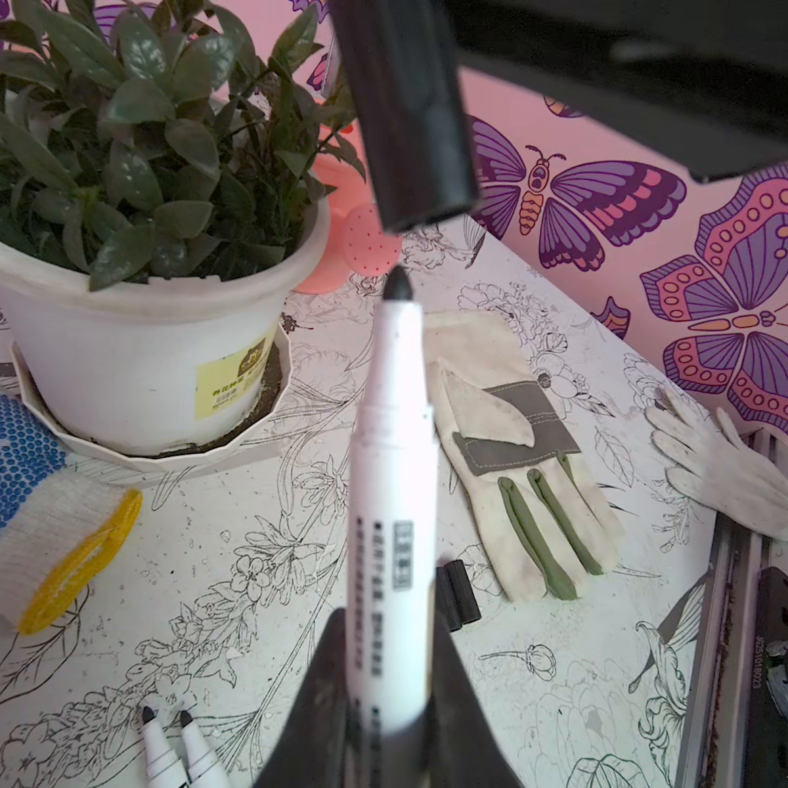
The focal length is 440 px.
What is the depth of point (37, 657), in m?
0.201
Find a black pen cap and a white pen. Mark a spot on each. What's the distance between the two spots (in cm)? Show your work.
Black pen cap: at (416, 136), depth ≈ 5.2 cm
White pen: at (393, 478), depth ≈ 6.3 cm
Difference in the image plane ≈ 4.0 cm
Depth difference = 6.3 - 5.2 = 1.1 cm
Straight-line distance = √(difference in the image plane² + depth difference²) = √(4.0² + 1.1²) = 4.1 cm
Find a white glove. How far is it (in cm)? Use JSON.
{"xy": [748, 470], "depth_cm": 47.2}
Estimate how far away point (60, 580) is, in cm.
20.2
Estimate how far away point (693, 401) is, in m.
0.523
